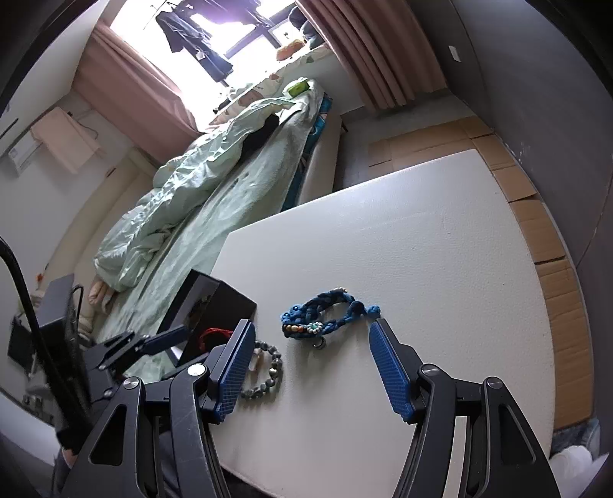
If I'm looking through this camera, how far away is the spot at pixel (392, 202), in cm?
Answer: About 24.6 centimetres.
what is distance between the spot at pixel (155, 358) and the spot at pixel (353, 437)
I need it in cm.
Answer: About 40.0 centimetres.
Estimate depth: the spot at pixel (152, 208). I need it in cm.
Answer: About 104.9 centimetres.
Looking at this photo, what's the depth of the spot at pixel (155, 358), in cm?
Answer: About 35.0 centimetres.
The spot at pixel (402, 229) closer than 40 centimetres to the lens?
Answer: Yes.
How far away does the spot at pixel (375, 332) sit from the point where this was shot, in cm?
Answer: About 10.6 centimetres.
